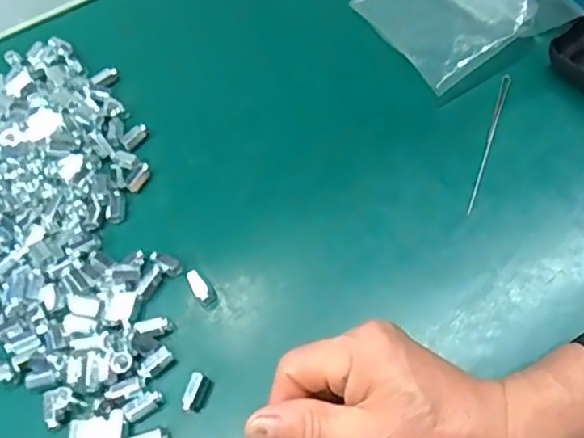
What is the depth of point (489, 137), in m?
0.445
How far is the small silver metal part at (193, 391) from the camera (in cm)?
37.2
